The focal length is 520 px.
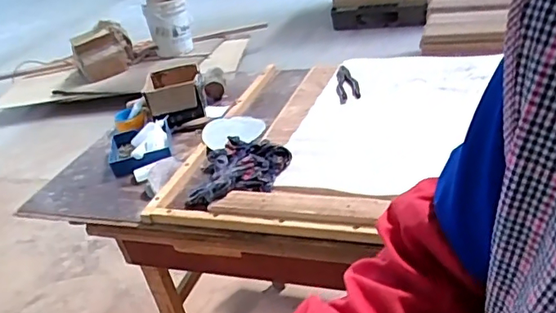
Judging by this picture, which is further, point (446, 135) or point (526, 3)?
point (446, 135)

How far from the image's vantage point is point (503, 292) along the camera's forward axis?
0.303 metres

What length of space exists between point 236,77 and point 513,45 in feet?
4.177

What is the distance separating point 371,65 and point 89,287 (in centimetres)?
139.1

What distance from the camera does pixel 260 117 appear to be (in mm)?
1283

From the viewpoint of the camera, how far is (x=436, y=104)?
114.4 centimetres

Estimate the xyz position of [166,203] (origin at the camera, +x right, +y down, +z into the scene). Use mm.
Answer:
(-220, 94, 1031)

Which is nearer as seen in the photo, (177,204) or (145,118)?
(177,204)

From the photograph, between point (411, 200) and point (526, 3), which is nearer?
point (526, 3)

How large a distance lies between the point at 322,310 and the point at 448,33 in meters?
2.145

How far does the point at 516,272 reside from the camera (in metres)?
0.291

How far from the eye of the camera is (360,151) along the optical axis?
3.551 ft

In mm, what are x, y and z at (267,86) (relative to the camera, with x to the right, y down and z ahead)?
(-27, -188, 1395)

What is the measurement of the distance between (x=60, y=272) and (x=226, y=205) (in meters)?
1.445

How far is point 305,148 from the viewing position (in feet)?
3.521

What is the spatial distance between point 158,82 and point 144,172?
13.08 inches

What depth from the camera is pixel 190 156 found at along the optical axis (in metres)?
1.161

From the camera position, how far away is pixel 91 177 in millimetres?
1219

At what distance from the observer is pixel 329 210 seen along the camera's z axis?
0.878m

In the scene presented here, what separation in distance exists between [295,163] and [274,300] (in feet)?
2.861

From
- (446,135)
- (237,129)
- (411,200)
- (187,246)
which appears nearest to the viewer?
(411,200)

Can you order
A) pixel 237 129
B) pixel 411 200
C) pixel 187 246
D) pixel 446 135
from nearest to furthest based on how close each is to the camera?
1. pixel 411 200
2. pixel 187 246
3. pixel 446 135
4. pixel 237 129

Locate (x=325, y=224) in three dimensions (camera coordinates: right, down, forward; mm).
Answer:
(79, 113, 868)
